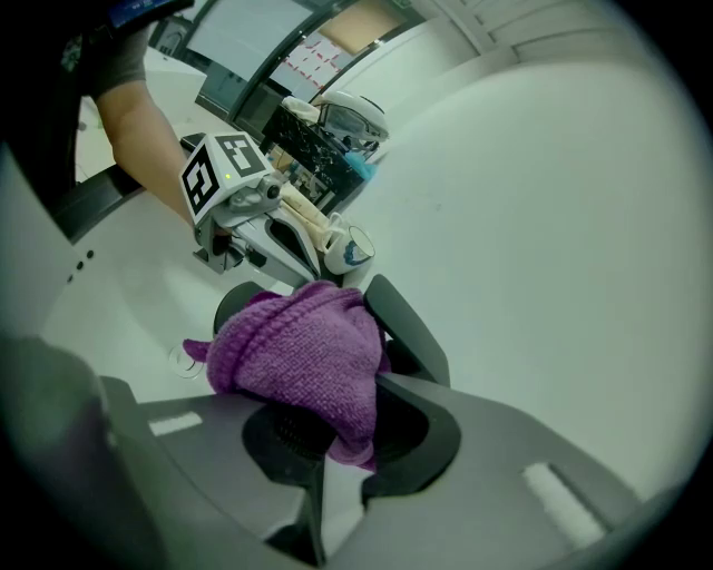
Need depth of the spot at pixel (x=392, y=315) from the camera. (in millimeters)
~96 mm
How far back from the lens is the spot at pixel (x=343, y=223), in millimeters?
~362 mm
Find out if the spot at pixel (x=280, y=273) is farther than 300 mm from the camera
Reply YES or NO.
NO
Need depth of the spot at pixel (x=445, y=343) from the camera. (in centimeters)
~16.1 cm
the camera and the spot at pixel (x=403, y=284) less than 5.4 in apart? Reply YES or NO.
NO
